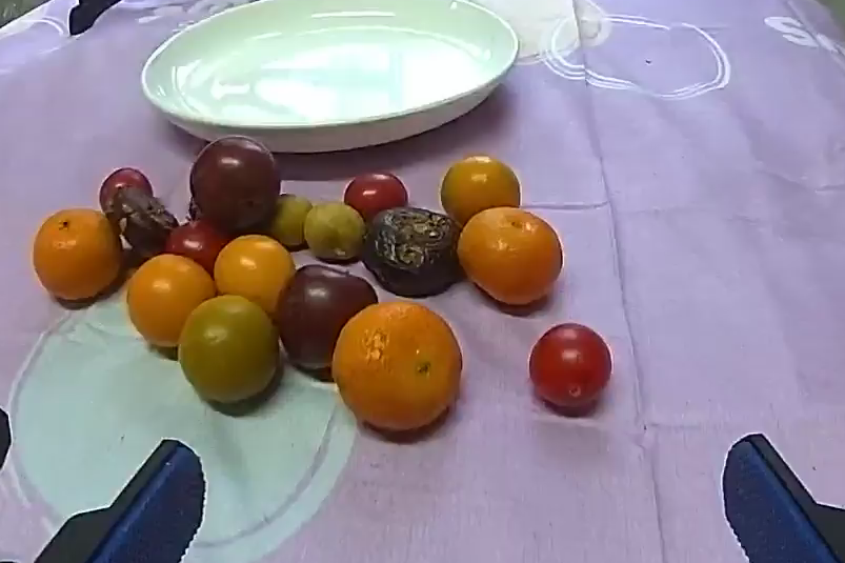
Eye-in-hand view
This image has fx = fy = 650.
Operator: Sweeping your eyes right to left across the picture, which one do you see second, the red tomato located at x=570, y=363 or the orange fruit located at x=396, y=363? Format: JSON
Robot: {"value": "the orange fruit"}
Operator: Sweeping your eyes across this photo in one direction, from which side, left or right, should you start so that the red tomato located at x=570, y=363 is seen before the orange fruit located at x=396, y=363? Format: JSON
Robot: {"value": "right"}
